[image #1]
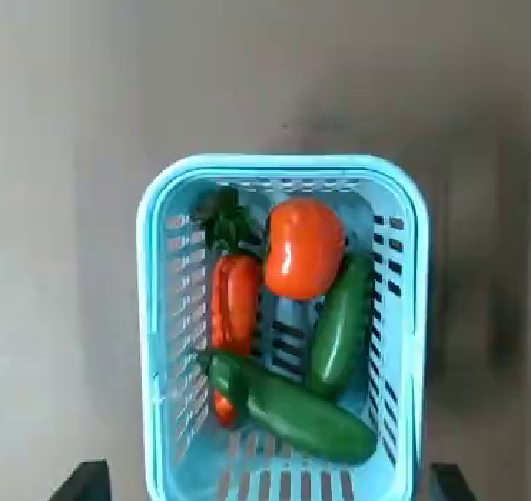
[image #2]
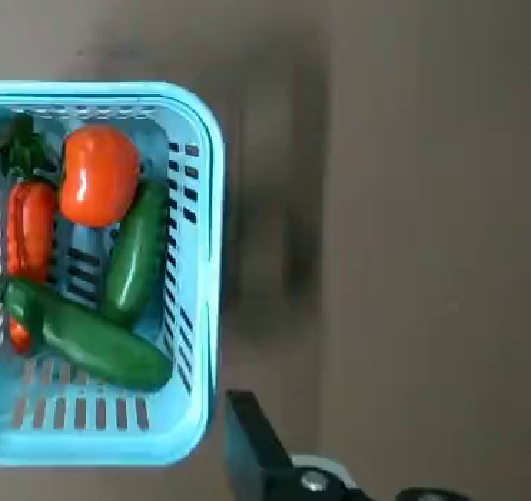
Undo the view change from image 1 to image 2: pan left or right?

Left

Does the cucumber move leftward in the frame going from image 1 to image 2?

Yes

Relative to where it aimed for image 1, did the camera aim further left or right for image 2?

Right

